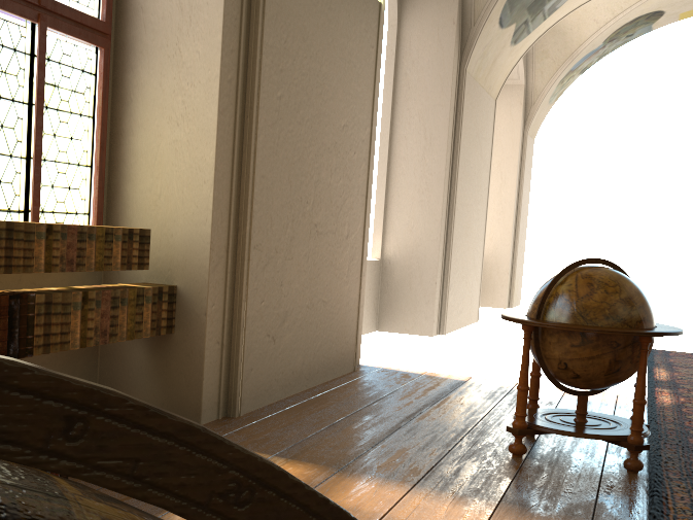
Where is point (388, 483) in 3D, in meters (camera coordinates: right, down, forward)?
(0.26, 1.36, 5.50)

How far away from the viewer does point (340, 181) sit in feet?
30.0

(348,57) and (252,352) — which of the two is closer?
(252,352)

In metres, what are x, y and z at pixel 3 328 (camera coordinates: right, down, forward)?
(-1.88, 0.38, 4.93)

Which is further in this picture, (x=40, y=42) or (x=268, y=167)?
(x=268, y=167)

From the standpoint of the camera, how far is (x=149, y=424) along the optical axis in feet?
1.31

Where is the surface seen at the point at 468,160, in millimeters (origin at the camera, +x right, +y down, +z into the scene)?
(2010, -1647, 15320)

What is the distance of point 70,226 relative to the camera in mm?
5476

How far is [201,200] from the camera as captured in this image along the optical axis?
6.72m

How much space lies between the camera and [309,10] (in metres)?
8.00

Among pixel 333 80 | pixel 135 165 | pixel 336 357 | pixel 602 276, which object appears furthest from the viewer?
pixel 336 357

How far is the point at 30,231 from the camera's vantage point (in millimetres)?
5107

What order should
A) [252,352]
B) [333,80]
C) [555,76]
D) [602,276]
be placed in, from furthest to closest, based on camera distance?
[555,76] > [333,80] > [252,352] > [602,276]

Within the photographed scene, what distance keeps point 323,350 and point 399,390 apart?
33.1 inches

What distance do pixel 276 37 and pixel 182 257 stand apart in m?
1.96

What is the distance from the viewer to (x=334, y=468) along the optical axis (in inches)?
227

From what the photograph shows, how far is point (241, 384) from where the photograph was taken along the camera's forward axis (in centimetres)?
716

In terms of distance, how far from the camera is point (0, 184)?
5788mm

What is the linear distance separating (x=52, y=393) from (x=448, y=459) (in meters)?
6.05

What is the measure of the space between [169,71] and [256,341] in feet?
7.28

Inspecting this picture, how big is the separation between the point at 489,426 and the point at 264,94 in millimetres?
3243

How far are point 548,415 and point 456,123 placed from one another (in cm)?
834

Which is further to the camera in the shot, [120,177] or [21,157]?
[120,177]
